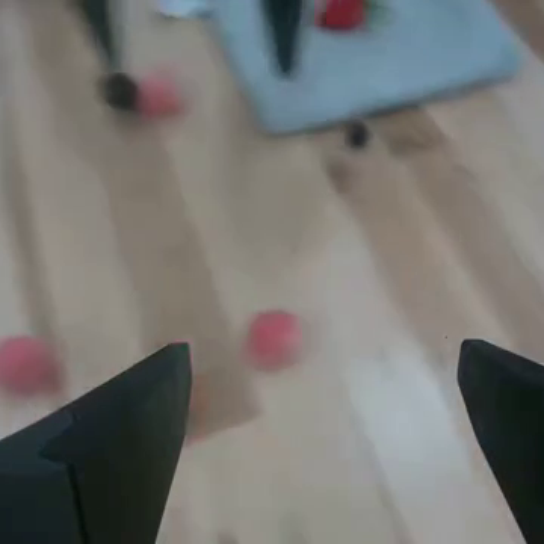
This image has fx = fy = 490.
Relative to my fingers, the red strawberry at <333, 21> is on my right.
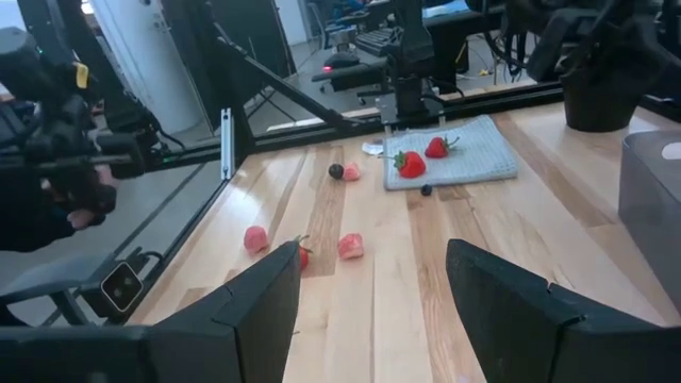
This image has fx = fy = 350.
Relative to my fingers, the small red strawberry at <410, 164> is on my right.
